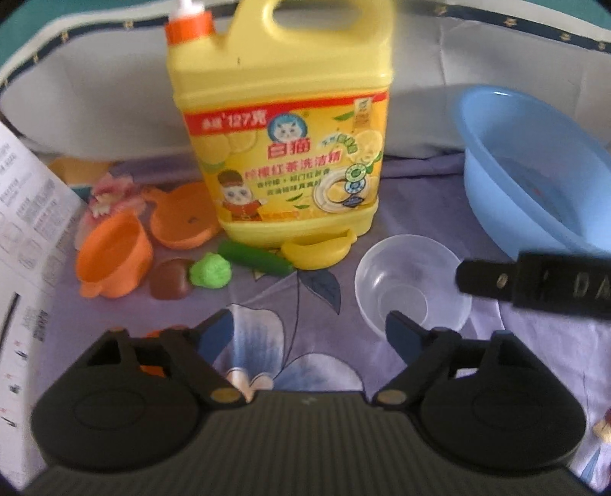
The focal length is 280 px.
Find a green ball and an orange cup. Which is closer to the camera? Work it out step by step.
Green ball: at (210, 272), depth ≈ 23.7 cm
Orange cup: at (115, 255), depth ≈ 27.1 cm
Comparison: 23.7 < 27.1
Closer: green ball
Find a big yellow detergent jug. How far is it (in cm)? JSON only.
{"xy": [283, 111], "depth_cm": 16.4}
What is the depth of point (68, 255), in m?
0.282
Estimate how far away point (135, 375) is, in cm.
6.0
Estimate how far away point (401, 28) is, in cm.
23.9
